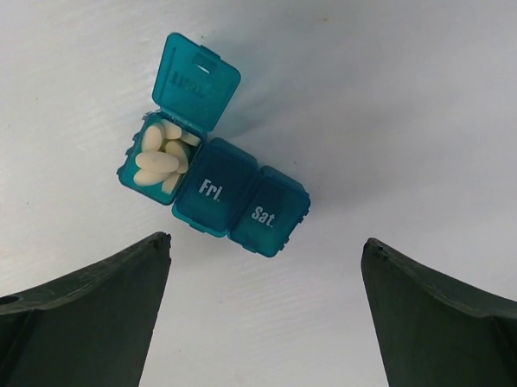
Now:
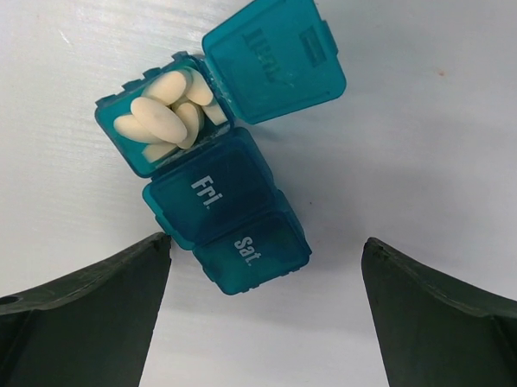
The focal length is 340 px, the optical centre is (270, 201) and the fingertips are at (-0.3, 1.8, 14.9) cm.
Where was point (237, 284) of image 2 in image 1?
[273, 246]
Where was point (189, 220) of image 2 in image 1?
[213, 216]
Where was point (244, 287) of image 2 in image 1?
[278, 245]
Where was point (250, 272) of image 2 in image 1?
[276, 231]
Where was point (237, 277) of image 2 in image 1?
[270, 240]
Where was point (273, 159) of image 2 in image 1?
[249, 147]
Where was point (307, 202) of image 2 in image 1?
[292, 163]
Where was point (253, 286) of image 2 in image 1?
[285, 241]
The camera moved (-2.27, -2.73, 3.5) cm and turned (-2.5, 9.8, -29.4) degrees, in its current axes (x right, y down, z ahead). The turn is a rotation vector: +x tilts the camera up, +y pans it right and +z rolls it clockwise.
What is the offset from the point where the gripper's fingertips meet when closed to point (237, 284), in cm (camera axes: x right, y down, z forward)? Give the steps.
Same point in image 1: (273, 246)
Lens distortion: small
Corrected for the turn = (273, 246) rotated by (2.5, -9.8, 29.4) degrees = (198, 213)
Shift in y = 213 - 284 = -71 px
Pixels from centre = 213 - 201 = 12 px
Depth = (focal length * move down - pixels from centre * move ahead) / shift = (340 * (-2.73) - 12 * 3.5) / (-71) = (-928.2 - 42) / (-71) = -970.2 / (-71) = 13.7 cm
Right of the camera = (x - centre x) * depth / focal length = (237 - 270) * 13.7 / 340 = -1.3 cm
Down from the camera = (y - centre y) * depth / focal length = (284 - 201) * 13.7 / 340 = 3.3 cm
Offset = (right, down, depth) - fingertips = (-1.3, 3.3, 13.7) - (-0.3, 1.8, 14.9) = (-1.0, 1.5, -1.2) cm
Between the fingers? yes
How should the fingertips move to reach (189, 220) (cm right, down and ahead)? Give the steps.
Same point in image 1: (213, 216)
Lens distortion: small
Corrected for the turn = (213, 216) rotated by (2.5, -9.8, 29.4) degrees = (157, 156)
Shift in y = 156 - 220 = -64 px
Pixels from centre = 156 - 201 = -45 px
Depth = (focal length * move down - pixels from centre * move ahead) / shift = (340 * (-2.73) - (-45) * 3.5) / (-64) = (-928.2 - (-157.5)) / (-64) = -770.7 / (-64) = 12.0 cm
Right of the camera = (x - centre x) * depth / focal length = (189 - 270) * 12.0 / 340 = -2.9 cm
Down from the camera = (y - centre y) * depth / focal length = (220 - 201) * 12.0 / 340 = 0.7 cm
Offset = (right, down, depth) - fingertips = (-2.9, 0.7, 12.0) - (-0.3, 1.8, 14.9) = (-2.6, -1.1, -2.9) cm
Between the fingers? no
